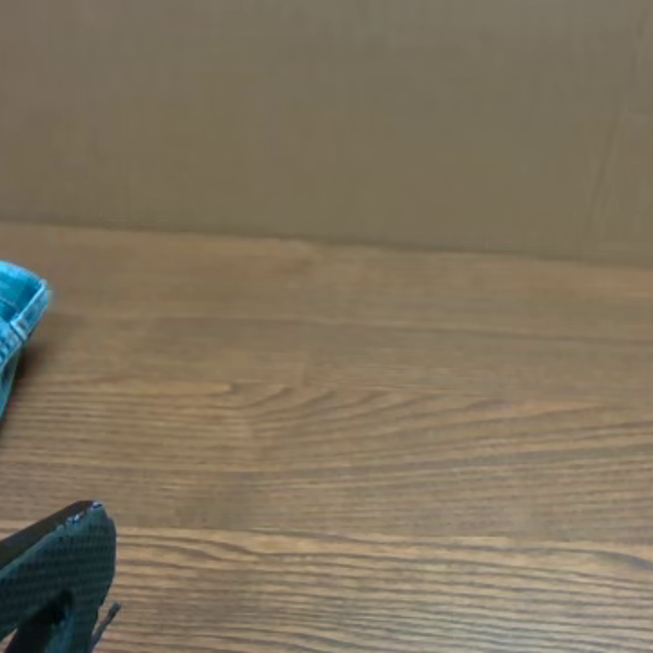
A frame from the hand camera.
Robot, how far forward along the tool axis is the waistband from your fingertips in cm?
26.0 cm

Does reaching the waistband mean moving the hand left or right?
left

